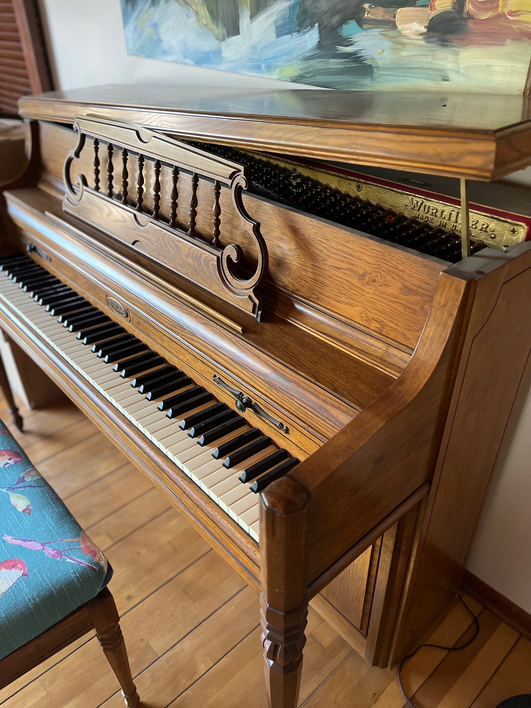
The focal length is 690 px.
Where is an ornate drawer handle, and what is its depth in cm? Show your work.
Position in the image: (249, 404)
Edges: (212, 377), (287, 432)
Span in the image = √((287 - 212)² + (432 - 377)²) = 93 px
True span ≈ 14.0 cm
Distance from the camera = focal length · true span / span in the image = 690 · 14.0 / 93 = 103.9 cm
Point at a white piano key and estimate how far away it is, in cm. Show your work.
Position in the image: (225, 475)
Edges: (201, 486), (275, 449)
Span in the image = √((275 - 201)² + (486 - 449)²) = 83 px
True span ≈ 12.0 cm
Distance from the camera = focal length · true span / span in the image = 690 · 12.0 / 83 = 99.8 cm
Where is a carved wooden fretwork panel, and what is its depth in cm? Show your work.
Position in the image: (151, 222)
Edges: (74, 127), (260, 280)
Span in the image = √((260 - 74)² + (280 - 127)²) = 241 px
True span ≈ 42.4 cm
Distance from the camera = focal length · true span / span in the image = 690 · 42.4 / 241 = 121.4 cm
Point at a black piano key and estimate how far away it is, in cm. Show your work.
Position in the image: (236, 443)
Edges: (212, 457), (258, 430)
Span in the image = √((258 - 212)² + (457 - 430)²) = 53 px
True span ≈ 8.0 cm
Distance from the camera = focal length · true span / span in the image = 690 · 8.0 / 53 = 104.2 cm
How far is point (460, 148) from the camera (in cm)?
72.5
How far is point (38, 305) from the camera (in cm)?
148.4
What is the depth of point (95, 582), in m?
1.018
